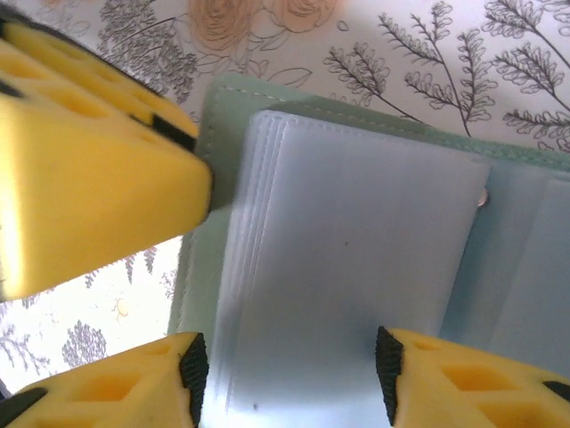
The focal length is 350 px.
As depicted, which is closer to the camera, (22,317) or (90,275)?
(90,275)

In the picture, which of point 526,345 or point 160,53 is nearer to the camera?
point 526,345

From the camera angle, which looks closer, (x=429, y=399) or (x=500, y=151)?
(x=429, y=399)

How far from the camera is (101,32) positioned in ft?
0.628

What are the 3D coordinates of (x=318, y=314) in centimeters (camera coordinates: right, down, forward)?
(0.8, 2.6, 8.9)

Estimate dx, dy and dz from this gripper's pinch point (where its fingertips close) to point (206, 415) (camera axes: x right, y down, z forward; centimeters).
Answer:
(-2.3, 1.9, 0.1)

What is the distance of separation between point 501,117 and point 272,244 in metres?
0.075

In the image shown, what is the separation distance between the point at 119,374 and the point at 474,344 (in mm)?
91

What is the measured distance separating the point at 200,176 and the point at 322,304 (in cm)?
4.3

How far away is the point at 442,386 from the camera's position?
0.061m

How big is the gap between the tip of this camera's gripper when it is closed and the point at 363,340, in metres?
0.020

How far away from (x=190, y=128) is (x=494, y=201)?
8.5cm

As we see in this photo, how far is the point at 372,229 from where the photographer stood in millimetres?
87

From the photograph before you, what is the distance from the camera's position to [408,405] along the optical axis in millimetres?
72

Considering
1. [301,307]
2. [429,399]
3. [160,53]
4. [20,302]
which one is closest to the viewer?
[429,399]

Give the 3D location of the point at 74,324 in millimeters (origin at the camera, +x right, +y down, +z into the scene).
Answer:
(-141, 73, 227)

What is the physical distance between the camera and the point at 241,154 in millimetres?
81

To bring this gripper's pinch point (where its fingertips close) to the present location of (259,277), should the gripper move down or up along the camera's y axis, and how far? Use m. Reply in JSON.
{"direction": "up", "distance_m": 0.021}

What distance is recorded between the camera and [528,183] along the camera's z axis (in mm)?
88

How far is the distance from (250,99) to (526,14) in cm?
7.9

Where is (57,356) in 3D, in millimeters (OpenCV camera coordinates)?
(-162, 100, 242)

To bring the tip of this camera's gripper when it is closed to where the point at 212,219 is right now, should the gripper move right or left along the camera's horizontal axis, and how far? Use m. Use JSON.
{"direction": "left", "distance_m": 0.020}

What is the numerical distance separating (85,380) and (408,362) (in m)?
0.064

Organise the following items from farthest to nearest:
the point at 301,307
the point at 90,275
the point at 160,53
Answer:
the point at 90,275 > the point at 160,53 > the point at 301,307

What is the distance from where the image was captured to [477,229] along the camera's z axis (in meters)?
0.097

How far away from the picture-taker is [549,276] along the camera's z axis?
3.43 inches

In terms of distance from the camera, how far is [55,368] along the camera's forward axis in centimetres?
24.5
